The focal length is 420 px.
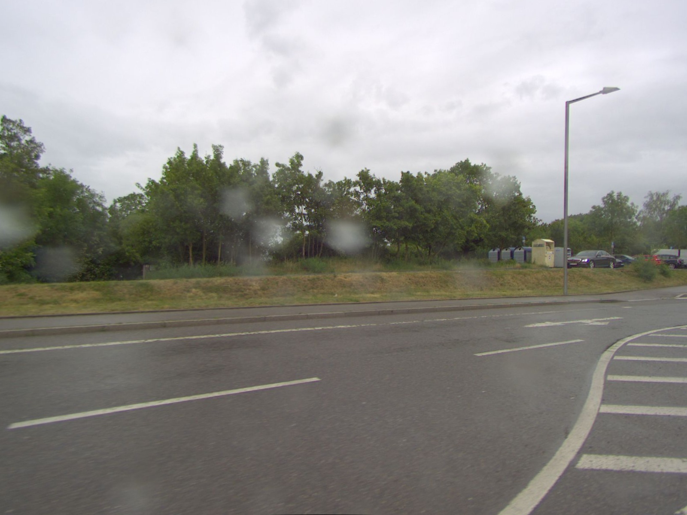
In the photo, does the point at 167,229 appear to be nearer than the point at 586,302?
No

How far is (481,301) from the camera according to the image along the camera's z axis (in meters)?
13.8

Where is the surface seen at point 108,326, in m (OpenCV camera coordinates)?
(-4.48, 1.27, 7.85)

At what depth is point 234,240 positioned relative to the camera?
22900 millimetres

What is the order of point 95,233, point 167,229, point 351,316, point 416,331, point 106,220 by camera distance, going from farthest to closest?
1. point 106,220
2. point 95,233
3. point 167,229
4. point 351,316
5. point 416,331

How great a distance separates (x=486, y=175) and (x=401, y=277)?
3025cm

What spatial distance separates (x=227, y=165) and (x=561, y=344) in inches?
739

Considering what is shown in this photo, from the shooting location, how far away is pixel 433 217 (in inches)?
1080

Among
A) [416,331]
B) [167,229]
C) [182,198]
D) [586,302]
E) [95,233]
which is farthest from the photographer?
[95,233]

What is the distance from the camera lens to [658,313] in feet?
39.9

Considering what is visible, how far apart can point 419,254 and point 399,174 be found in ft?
18.1

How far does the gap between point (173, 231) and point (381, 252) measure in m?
12.9

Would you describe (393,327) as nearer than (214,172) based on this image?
Yes

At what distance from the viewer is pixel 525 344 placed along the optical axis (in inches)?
290

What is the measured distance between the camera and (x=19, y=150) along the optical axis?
34.5 metres

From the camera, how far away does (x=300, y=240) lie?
25838 mm

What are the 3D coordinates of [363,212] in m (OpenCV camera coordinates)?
(1.21, -2.77, 27.18)

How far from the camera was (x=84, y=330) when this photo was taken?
7547mm

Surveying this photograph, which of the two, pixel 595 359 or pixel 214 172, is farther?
pixel 214 172

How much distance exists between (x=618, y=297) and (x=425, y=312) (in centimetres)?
1108

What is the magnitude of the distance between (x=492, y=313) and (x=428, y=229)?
58.0ft

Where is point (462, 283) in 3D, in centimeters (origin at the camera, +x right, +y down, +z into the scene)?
(494, 104, 1794)

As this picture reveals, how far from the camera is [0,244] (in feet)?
51.4
